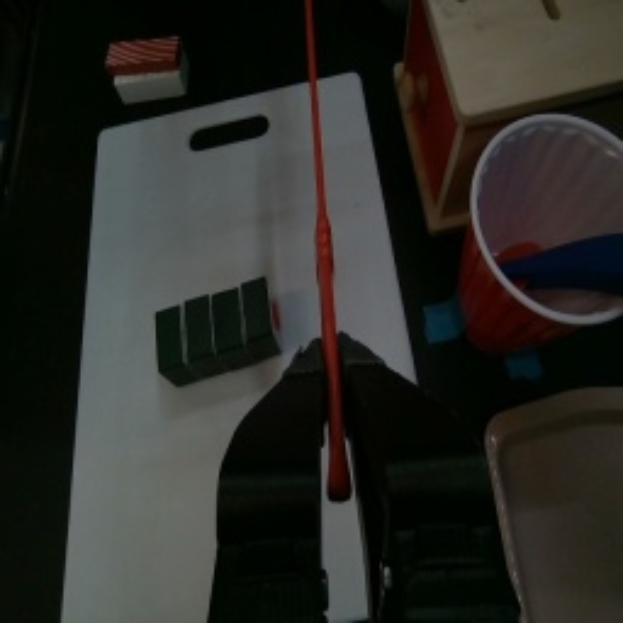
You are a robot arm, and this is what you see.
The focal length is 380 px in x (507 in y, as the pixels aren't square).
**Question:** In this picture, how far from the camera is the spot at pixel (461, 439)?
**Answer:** The spot at pixel (461, 439) sits 7.8 centimeters from the camera.

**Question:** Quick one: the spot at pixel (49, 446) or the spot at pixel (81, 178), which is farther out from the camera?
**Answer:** Between the spot at pixel (49, 446) and the spot at pixel (81, 178), the one that lies farther from the camera is the spot at pixel (81, 178).

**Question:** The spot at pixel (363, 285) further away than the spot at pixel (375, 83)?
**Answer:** No.

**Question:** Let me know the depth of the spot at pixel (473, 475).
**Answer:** The spot at pixel (473, 475) lies at roughly 7.2 centimeters from the camera.

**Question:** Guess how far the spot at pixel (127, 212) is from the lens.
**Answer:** The distance between the lens and the spot at pixel (127, 212) is 37.9 centimeters.

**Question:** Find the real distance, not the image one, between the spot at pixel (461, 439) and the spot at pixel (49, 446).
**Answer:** The 3D distance between the spot at pixel (461, 439) and the spot at pixel (49, 446) comes to 34.6 centimeters.

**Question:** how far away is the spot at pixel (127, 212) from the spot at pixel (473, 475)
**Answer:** As the crow flies, the spot at pixel (473, 475) to the spot at pixel (127, 212) is 38.9 centimeters.

